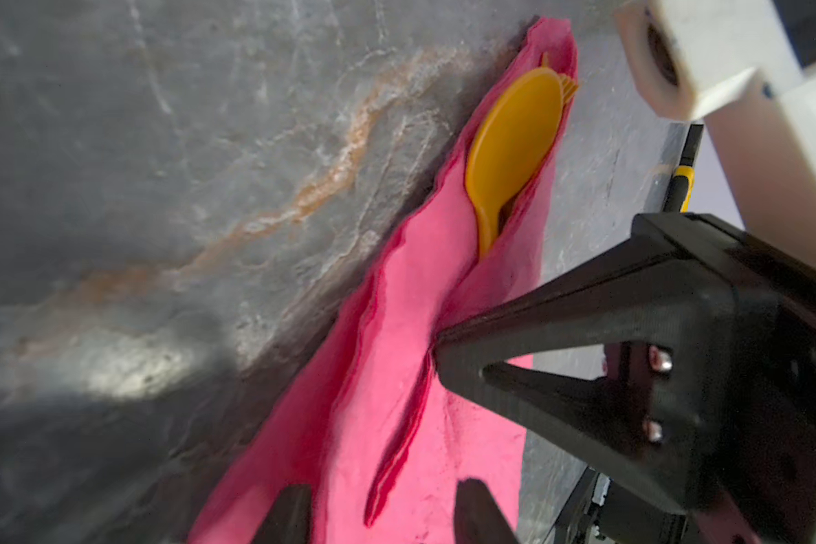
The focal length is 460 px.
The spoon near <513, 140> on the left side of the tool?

no

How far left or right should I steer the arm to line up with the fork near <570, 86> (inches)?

2.7 in to the right.

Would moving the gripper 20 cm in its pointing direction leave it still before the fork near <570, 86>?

no

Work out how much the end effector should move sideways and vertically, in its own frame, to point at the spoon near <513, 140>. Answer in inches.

Move 1.8 in to the right and 1.9 in up.

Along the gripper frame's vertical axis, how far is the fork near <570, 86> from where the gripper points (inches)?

The up/down move of the end effector in its own frame that lines it up with the fork near <570, 86> is 2.4 in up.

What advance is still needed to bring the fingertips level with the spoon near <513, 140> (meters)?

0.086 m more.

